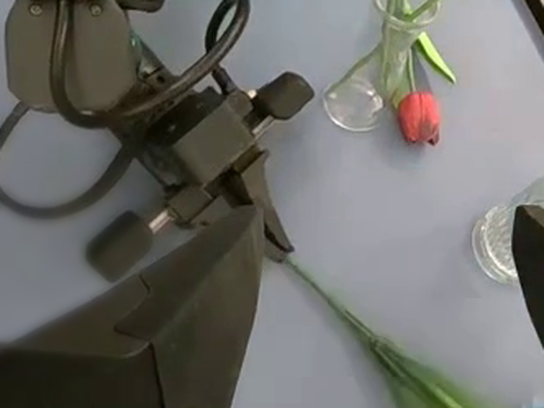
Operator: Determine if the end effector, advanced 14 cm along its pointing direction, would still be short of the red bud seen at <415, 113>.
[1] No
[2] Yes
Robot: [2] Yes
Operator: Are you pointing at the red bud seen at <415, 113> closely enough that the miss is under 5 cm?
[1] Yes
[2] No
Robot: [2] No
